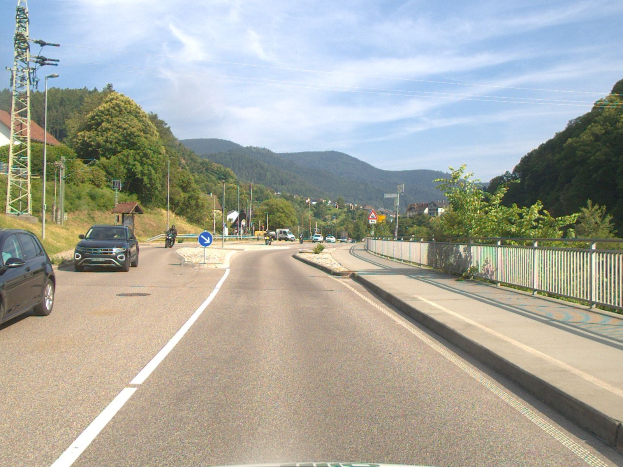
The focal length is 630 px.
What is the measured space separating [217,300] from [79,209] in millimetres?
66233

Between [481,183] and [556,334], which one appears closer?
[556,334]

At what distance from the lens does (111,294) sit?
14331mm

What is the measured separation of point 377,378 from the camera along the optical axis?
21.6 feet

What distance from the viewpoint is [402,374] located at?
6.81 m

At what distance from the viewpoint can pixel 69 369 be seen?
6.64 meters

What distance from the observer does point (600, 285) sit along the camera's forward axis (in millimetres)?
11186

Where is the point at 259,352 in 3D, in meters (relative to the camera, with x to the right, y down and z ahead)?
(-0.64, 1.40, 7.74)

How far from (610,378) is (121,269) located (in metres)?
19.1

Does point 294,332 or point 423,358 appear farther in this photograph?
point 294,332

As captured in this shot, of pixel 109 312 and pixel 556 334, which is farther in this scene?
pixel 109 312

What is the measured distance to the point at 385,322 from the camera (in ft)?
35.4

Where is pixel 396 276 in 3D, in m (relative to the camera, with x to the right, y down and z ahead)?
(2.65, 1.29, 19.78)

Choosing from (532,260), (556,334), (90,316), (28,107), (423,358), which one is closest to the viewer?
(423,358)

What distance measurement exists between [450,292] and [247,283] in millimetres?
6308

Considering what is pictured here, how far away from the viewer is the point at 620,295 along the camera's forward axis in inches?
414

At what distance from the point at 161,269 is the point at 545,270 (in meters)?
14.4

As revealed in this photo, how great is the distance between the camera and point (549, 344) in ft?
25.5

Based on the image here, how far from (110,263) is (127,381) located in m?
16.1

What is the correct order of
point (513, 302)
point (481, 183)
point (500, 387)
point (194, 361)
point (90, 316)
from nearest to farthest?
1. point (500, 387)
2. point (194, 361)
3. point (90, 316)
4. point (513, 302)
5. point (481, 183)

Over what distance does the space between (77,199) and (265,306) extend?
69.8 meters

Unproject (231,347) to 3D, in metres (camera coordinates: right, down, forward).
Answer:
(-1.05, 1.41, 8.15)

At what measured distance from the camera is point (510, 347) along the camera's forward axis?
7.51 metres
